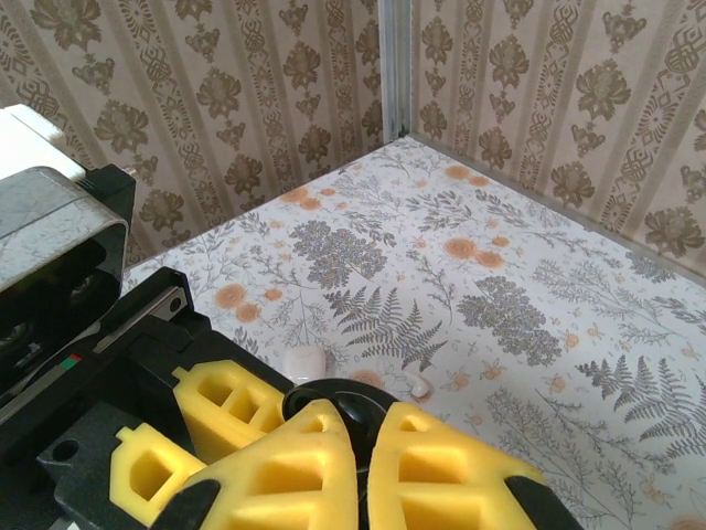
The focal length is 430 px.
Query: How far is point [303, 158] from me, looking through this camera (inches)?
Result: That's 30.6 inches.
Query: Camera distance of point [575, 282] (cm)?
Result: Estimated at 51.6 centimeters.
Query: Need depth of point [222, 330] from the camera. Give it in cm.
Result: 50.8 centimeters, roughly.
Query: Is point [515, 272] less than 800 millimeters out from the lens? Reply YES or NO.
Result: YES
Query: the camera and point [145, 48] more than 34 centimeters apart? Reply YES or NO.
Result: YES
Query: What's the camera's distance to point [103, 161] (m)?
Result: It's 0.579 meters away.
